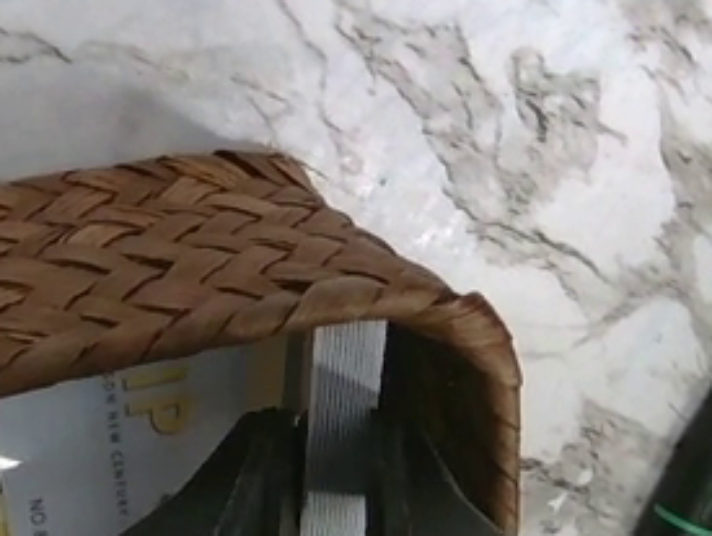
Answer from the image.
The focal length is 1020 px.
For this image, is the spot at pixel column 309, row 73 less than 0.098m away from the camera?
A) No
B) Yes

A) No

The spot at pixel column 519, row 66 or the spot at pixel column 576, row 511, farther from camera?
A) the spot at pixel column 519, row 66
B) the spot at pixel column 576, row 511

B) the spot at pixel column 576, row 511

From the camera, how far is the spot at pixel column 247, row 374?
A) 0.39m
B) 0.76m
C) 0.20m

C) 0.20m

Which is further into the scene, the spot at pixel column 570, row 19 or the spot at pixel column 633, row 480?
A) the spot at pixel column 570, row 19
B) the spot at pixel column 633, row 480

B) the spot at pixel column 633, row 480

